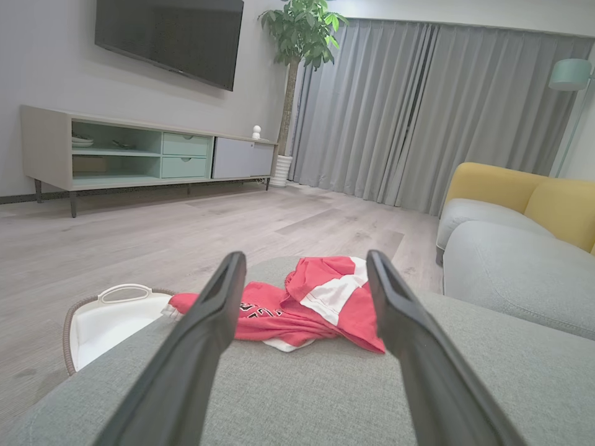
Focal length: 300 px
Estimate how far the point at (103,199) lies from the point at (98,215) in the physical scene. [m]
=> ~0.3 m.
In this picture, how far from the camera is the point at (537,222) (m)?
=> ~2.0 m.
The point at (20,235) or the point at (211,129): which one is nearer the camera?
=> The point at (20,235).
